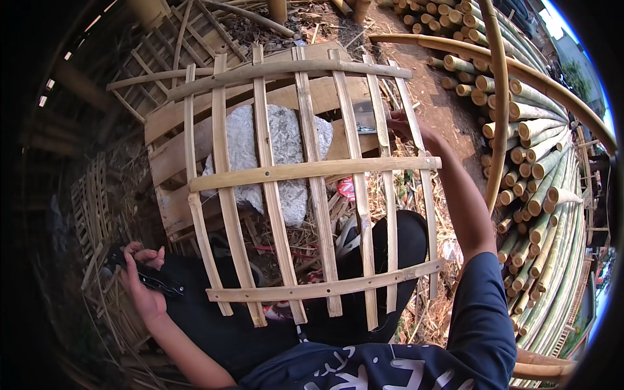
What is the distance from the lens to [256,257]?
2.328ft

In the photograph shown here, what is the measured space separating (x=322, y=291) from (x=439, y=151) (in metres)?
0.34

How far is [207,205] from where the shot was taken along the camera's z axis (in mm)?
363

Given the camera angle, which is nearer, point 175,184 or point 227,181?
point 227,181

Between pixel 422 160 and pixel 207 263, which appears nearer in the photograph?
pixel 207 263

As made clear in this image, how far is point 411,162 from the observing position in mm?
327

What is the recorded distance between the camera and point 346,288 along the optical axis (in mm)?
309

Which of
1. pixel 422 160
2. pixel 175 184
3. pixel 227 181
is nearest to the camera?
pixel 227 181

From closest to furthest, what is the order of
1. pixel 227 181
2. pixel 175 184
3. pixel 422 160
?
pixel 227 181, pixel 422 160, pixel 175 184

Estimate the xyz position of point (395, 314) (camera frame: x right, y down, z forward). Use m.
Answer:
(0.164, 0.236, 0.347)

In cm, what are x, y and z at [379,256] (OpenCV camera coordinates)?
(10.6, 9.4, 32.4)

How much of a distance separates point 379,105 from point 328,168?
6.49 inches

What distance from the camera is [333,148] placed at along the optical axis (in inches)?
16.96

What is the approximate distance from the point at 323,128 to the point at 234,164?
16.2cm

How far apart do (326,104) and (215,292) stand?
1.472 feet

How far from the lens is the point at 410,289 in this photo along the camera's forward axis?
35.8 centimetres

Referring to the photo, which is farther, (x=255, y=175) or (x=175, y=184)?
(x=175, y=184)

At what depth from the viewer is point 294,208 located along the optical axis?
31.7 cm

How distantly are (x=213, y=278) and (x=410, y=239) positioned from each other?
14.39 inches

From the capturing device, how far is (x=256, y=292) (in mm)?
294

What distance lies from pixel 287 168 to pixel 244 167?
2.89 inches

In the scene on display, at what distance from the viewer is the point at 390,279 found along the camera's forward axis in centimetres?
31.7

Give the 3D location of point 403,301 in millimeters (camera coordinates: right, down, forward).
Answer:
(183, 212, 356)
